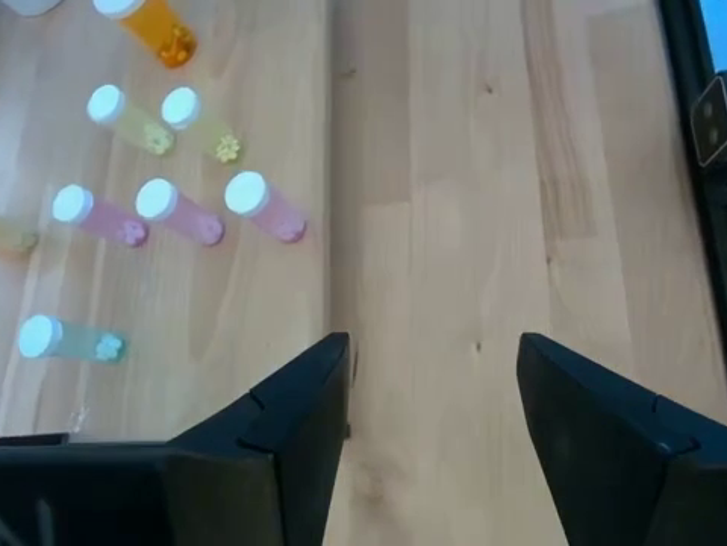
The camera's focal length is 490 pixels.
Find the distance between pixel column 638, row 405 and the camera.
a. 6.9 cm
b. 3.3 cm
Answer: a
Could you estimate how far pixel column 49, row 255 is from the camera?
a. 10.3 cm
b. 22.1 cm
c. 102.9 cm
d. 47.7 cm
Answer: d
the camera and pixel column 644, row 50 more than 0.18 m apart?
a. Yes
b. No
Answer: a
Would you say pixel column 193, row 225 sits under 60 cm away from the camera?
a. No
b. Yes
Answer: b
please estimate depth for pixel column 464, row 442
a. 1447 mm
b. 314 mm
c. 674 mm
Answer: b
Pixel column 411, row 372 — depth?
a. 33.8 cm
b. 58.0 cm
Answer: a
